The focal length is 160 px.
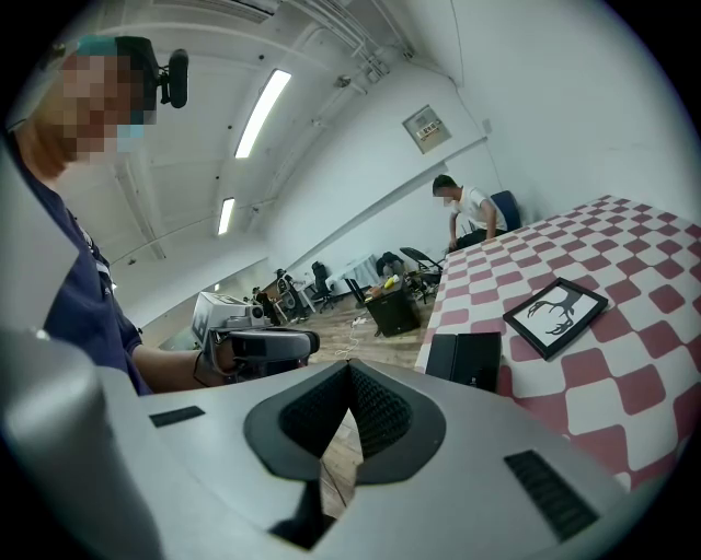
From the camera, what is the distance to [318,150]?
8.427 feet

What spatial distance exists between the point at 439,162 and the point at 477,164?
0.495 meters

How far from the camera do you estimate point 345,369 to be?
100mm

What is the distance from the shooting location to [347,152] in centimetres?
235.8

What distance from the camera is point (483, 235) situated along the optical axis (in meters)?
1.302

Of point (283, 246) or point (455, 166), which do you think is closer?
point (455, 166)

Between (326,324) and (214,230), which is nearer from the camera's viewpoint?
(326,324)

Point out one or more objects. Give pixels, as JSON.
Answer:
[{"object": "strip lights", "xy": [261, 113]}]

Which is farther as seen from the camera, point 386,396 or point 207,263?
point 207,263

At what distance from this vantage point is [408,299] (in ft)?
5.323

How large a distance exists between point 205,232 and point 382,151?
14.476 ft

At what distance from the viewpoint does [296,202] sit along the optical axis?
344.3cm

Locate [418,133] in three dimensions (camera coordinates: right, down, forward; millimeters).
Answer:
(940, -1977, 1726)

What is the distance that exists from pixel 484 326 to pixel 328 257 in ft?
12.108

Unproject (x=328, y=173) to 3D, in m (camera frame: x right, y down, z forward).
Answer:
(-0.398, -1.942, 2.724)

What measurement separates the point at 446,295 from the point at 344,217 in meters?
2.806

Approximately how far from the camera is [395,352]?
1.491 meters

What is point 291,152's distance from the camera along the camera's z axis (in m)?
2.498
